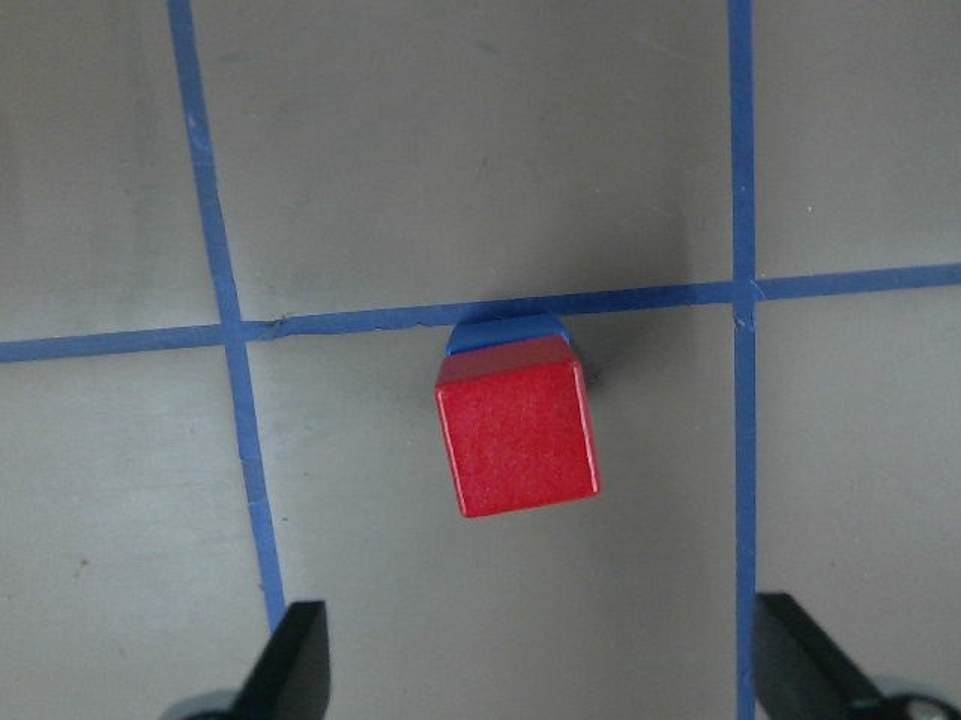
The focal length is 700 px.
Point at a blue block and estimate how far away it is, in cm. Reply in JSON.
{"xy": [472, 336], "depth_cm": 28.9}
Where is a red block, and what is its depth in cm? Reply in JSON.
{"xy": [512, 401], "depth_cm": 23.2}
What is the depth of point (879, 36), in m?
0.295
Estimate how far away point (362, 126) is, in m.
0.305
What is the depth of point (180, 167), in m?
0.309
